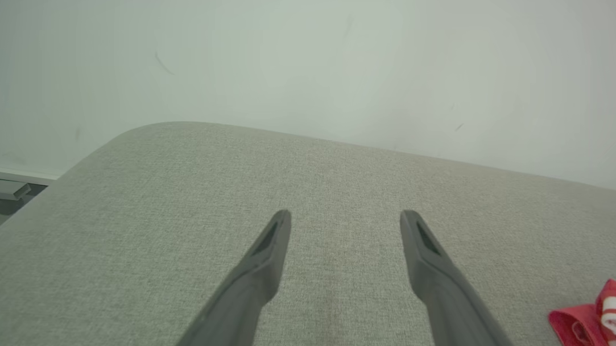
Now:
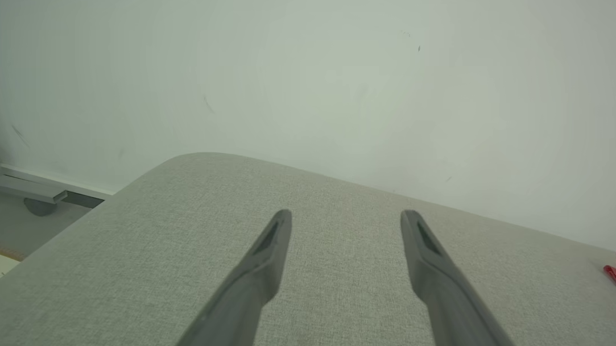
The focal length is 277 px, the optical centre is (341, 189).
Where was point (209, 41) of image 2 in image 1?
out of view
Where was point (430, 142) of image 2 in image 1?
[436, 85]
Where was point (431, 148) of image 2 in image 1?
[437, 91]
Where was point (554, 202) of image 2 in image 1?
[578, 145]
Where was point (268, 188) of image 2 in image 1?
[235, 163]
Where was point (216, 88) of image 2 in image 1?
[168, 41]
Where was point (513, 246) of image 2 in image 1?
[546, 205]
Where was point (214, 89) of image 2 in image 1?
[165, 42]
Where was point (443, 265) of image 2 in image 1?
on the gripper
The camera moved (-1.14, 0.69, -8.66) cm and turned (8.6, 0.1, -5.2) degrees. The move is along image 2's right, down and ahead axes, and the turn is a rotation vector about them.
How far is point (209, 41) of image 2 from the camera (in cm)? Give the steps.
In image 1: out of view, so can't triangulate
Depth: about 53.8 cm
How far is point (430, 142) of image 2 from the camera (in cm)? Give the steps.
In image 1: (436, 85)
Lens distortion: small
With the camera's turn undone = (436, 85) rotated by (-8.6, -0.1, 5.2) degrees = (438, 139)
Disparity in x = 438 - 430 = 8 px, too small to triangulate
Depth: about 62.6 cm
